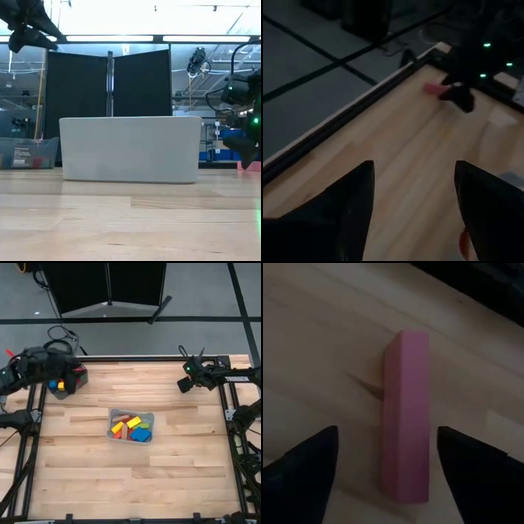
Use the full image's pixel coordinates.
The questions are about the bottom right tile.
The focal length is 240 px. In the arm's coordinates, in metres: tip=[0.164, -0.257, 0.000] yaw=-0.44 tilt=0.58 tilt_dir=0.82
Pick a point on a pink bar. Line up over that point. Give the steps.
Pink bar: pixel (406, 416)
Going straight down, the gripper lands at: (390, 434)
Gap right in the image ~ 0.005 m
Gap up in the image ~ 0.008 m
Image right, in the arm's axes = (cos(yaw), sin(yaw)) = (cos(-0.44), sin(-0.44)) = (0.905, -0.426)
Image up, in the arm's axes = (-sin(yaw), cos(yaw)) = (0.426, 0.905)
Move = gap right * image right + gap up * image up = 0.005 * (0.905, -0.426) + 0.008 * (0.426, 0.905) = (0.008, 0.005) m
New position = tip + move = (0.164, -0.257) + (0.008, 0.005) = (0.172, -0.252) m
Distance to move = sqrt(0.008**2 + 0.005**2) = 0.009 m
Lined up already (within 0.02 m)? 0.009 < 0.02, so yes
